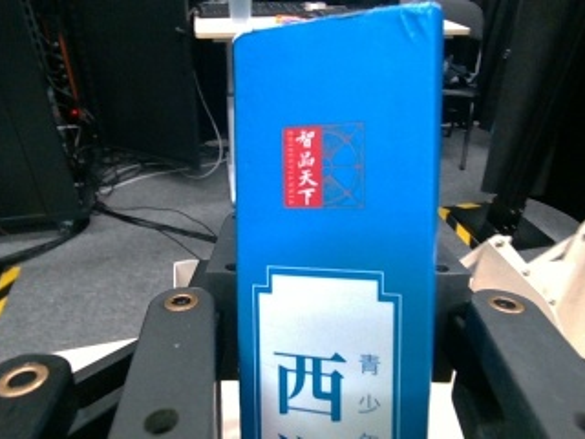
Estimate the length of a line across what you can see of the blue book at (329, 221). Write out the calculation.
Real size: about 3.5 cm
Endpoints: (236, 221), (437, 221)
Apparent size = 437 - 236 = 201 px
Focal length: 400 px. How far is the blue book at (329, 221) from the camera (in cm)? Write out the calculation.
Depth = focal length * real size / apparent size = 400 * 3.5 / 201 = 7.0 cm
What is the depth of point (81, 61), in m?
1.72
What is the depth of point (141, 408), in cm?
5.1
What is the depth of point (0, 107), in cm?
125.0
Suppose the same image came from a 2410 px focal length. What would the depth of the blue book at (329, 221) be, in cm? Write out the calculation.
Depth = focal length * real size / apparent size = 2410 * 3.5 / 201 = 42.0 cm
